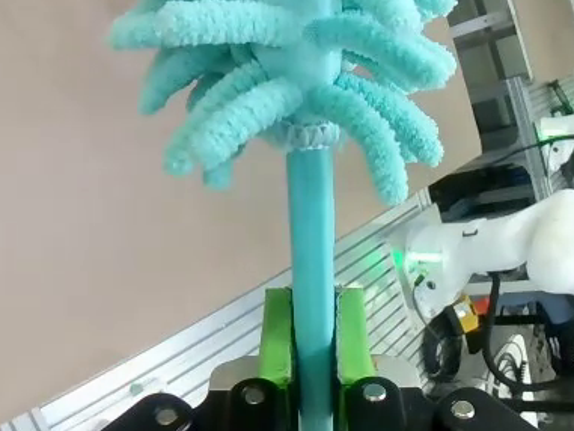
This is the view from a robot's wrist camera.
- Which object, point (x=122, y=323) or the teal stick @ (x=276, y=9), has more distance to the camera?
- point (x=122, y=323)
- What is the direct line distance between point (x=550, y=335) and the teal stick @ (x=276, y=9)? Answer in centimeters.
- 264.9 cm
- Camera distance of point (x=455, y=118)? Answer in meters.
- 1.142 m
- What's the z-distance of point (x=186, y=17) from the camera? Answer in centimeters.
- 8.7 cm
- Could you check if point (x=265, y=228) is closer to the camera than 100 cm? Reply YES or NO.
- YES
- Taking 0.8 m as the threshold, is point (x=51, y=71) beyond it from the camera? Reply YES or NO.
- NO
